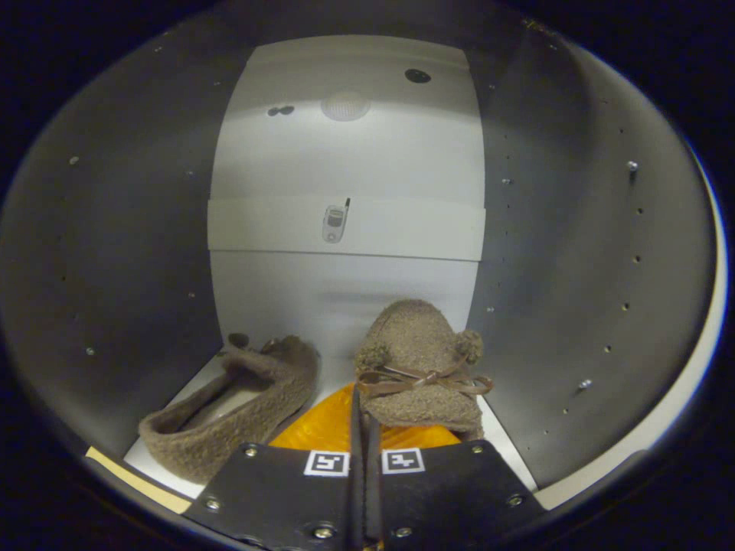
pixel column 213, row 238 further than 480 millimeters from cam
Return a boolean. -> False
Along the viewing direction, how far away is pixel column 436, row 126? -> About 255 millimeters.
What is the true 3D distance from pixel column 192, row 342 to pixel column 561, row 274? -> 377 millimeters
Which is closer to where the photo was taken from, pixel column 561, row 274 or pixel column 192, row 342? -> pixel column 561, row 274
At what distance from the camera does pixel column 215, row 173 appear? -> I'd estimate 259 millimeters.
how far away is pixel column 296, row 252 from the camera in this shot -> 286 millimeters from the camera.
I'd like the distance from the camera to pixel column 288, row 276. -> The camera is 293 millimeters from pixel column 288, row 276.
